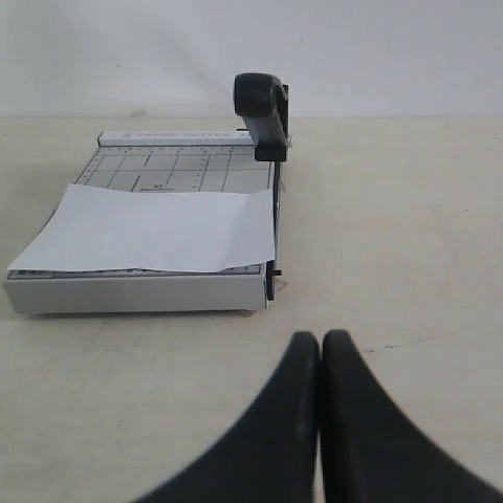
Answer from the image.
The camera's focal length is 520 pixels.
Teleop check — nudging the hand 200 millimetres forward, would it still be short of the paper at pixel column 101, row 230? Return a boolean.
true
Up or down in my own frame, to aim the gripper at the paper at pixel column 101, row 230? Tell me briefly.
Move the gripper down.
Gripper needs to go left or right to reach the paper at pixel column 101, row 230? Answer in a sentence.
For alignment with the paper at pixel column 101, row 230, the direction of travel is left.
